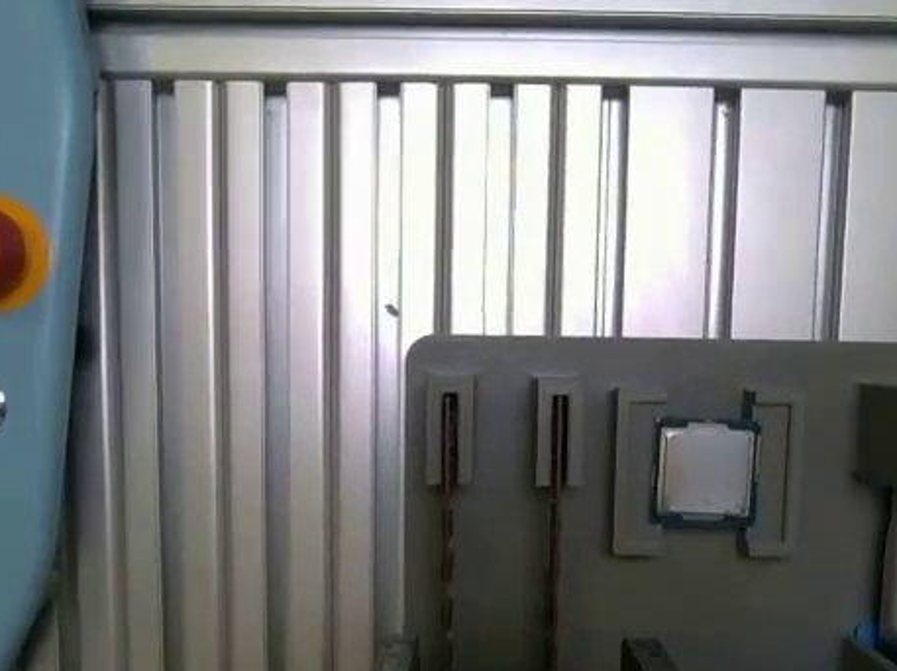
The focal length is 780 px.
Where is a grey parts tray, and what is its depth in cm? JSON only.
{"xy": [530, 432], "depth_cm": 27.2}
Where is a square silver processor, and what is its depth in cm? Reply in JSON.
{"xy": [705, 477], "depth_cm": 26.5}
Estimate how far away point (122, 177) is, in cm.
27.3
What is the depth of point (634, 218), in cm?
27.5
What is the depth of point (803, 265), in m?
0.276
